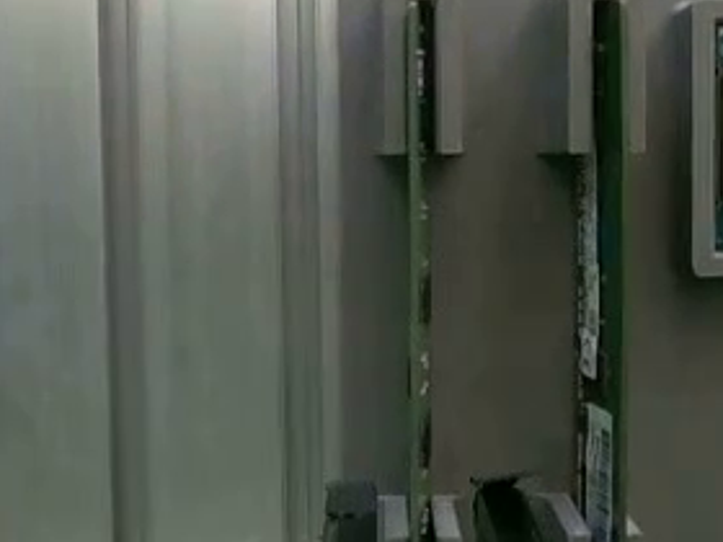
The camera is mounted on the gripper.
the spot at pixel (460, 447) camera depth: 0.225 m
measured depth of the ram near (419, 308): 0.203 m
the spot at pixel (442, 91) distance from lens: 0.196 m
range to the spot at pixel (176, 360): 0.230 m
